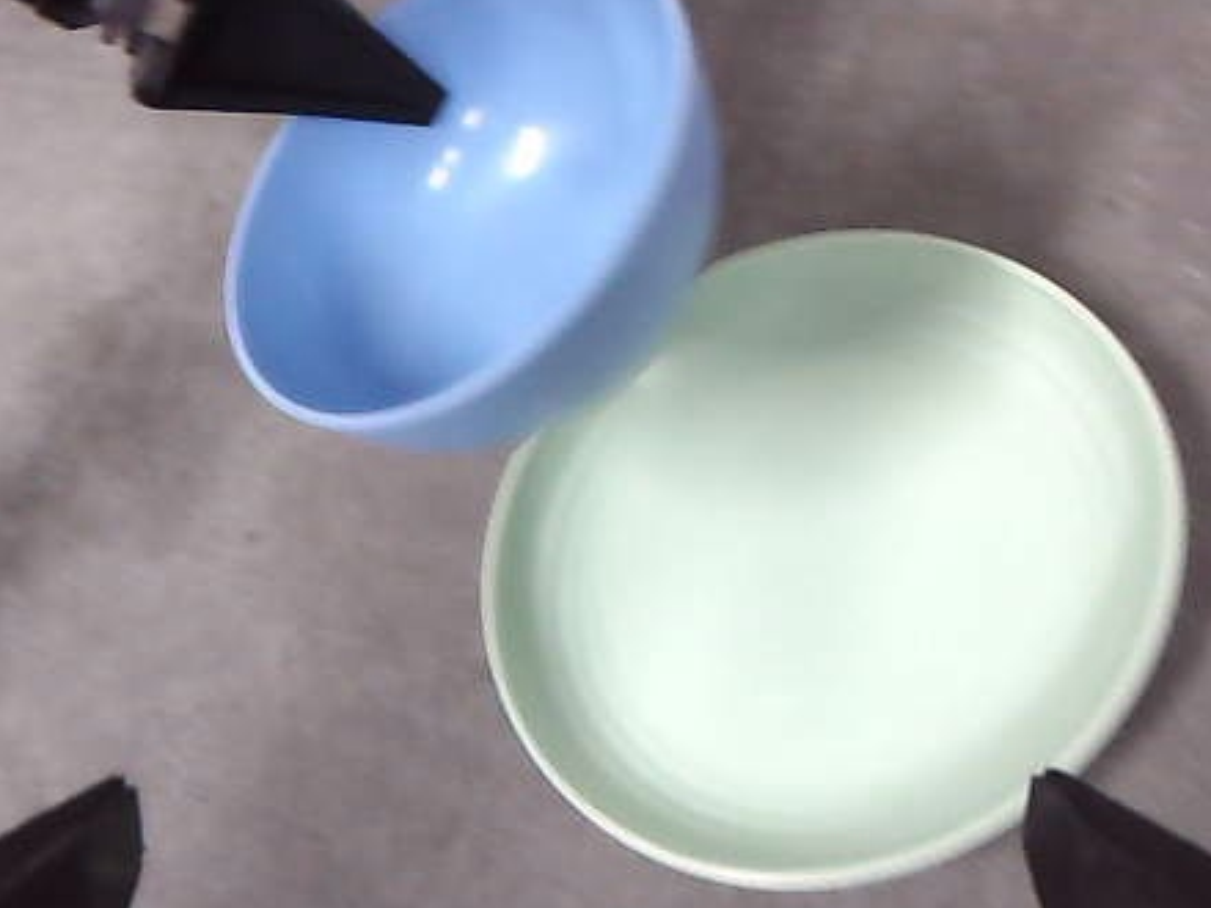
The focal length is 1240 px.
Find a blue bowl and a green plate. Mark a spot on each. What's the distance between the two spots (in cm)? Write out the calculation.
Blue bowl: pixel (455, 279), depth ≈ 37.4 cm
Green plate: pixel (832, 581), depth ≈ 36.6 cm
Gap in the image plane ≈ 14.4 cm
Depth gap = 37.4 - 36.6 = 0.8 cm
Total distance = √(gap in the image plane² + depth gap²) = √(14.4² + 0.8²) = 14.4 cm
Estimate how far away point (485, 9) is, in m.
0.351
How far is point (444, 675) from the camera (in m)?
0.414
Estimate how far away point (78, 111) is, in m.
0.642
